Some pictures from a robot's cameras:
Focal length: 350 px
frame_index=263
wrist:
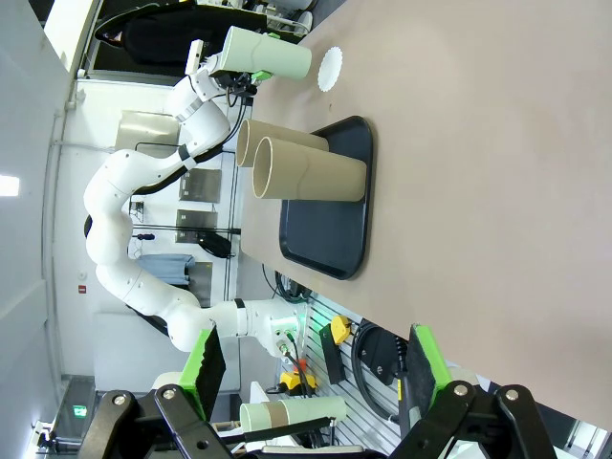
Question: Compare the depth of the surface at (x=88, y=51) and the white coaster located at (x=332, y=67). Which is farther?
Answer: Farther: the surface at (x=88, y=51)

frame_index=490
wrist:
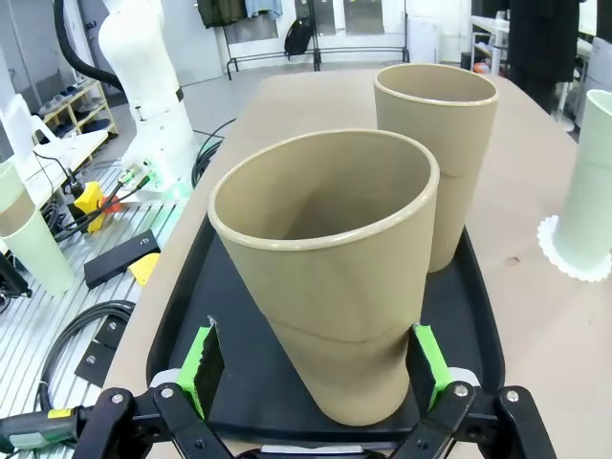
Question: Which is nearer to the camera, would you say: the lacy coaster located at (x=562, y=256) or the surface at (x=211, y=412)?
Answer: The surface at (x=211, y=412), I think.

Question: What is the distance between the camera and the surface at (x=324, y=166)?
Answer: 0.15 meters.

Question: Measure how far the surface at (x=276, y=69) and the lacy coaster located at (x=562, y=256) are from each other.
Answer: Roughly 3.96 meters in a straight line.

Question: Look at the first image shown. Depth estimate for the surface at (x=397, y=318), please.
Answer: The depth is 0.44 meters.

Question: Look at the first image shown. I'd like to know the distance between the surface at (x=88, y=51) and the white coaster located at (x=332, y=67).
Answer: That's roughly 4.62 meters.

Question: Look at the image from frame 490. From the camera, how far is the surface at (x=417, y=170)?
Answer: Estimated at 0.13 meters.

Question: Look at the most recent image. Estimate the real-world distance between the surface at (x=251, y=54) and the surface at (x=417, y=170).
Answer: 4.17 meters

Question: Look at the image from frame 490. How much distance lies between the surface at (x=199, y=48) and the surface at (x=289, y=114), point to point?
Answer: It's about 3.80 meters.

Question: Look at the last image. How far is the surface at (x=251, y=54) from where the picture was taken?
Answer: Depth: 3.65 meters.

